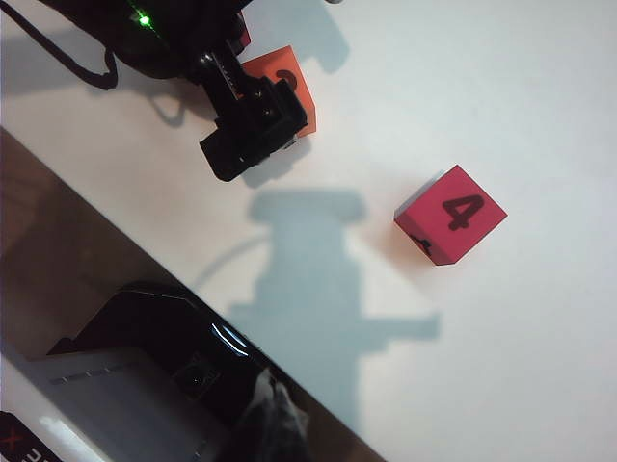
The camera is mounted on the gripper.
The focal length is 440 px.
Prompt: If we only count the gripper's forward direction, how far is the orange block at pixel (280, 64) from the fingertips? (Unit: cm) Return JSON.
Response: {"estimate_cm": 27.1}

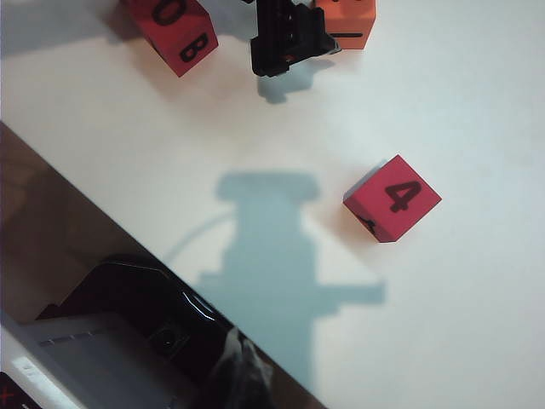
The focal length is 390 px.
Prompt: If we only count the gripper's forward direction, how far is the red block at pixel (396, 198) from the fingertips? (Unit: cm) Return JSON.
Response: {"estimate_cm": 20.5}

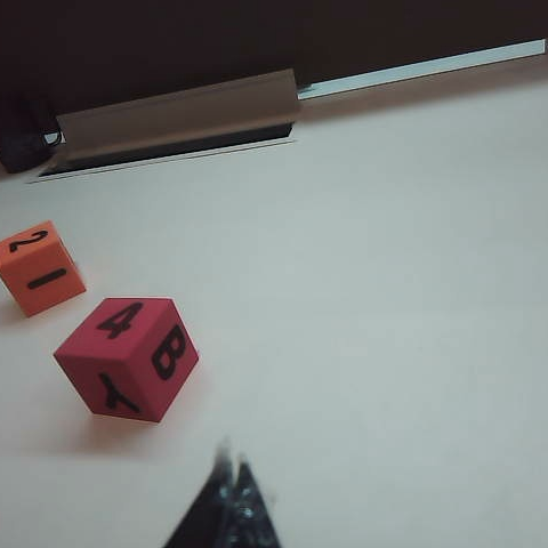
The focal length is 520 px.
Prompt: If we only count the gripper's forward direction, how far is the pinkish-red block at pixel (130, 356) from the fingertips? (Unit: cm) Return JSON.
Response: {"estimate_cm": 14.7}

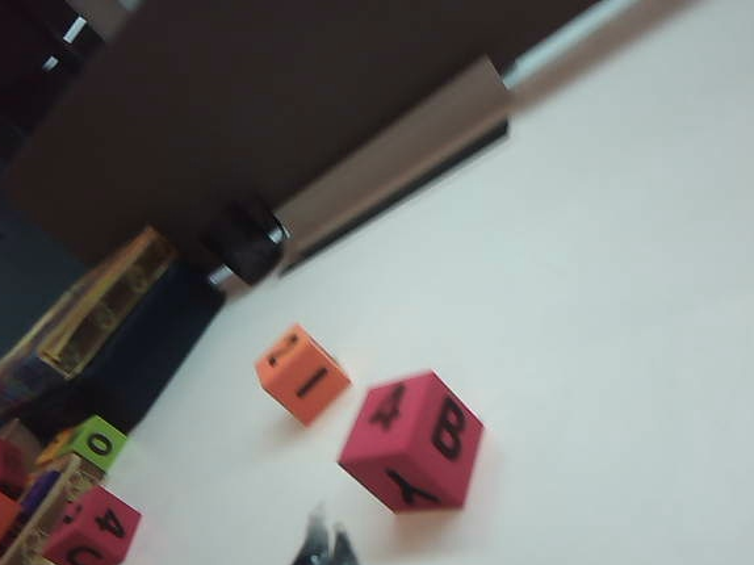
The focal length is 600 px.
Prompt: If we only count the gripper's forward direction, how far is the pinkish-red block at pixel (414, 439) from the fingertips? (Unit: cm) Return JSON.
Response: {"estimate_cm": 15.6}

